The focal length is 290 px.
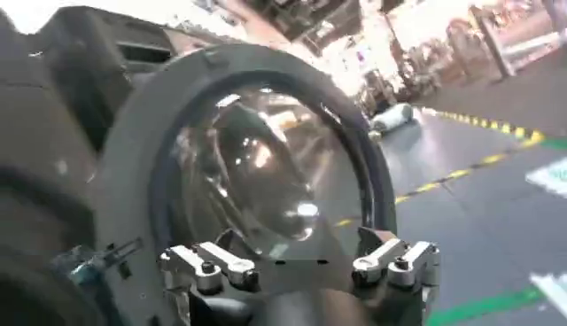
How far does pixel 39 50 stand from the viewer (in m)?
0.450

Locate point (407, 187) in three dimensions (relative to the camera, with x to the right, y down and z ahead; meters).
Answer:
(0.804, 0.135, 1.913)

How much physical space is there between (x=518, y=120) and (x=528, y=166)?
2.580 feet

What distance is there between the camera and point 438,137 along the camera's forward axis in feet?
8.607

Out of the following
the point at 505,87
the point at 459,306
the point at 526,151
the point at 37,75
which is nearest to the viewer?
the point at 37,75

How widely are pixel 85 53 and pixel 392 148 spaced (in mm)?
3242

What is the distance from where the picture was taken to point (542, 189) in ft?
3.649

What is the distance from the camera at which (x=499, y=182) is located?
4.377 ft

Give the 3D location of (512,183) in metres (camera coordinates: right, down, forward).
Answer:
(0.997, 0.074, 1.267)

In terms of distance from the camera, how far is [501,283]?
0.814 m

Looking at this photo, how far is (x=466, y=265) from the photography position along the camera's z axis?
0.954 metres

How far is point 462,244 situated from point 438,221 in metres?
0.249

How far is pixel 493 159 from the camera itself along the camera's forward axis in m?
1.577

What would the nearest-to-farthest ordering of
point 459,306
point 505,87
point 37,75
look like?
point 37,75
point 459,306
point 505,87

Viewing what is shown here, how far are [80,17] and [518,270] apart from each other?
1191mm

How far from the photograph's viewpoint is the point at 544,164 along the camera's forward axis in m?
1.267

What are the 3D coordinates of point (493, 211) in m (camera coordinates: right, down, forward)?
(0.830, 0.176, 1.148)

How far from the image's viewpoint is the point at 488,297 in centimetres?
79.4

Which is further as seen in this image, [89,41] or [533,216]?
[533,216]

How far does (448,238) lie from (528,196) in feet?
1.116

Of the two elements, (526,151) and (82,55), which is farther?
(526,151)

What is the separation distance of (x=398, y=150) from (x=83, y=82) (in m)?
3.028
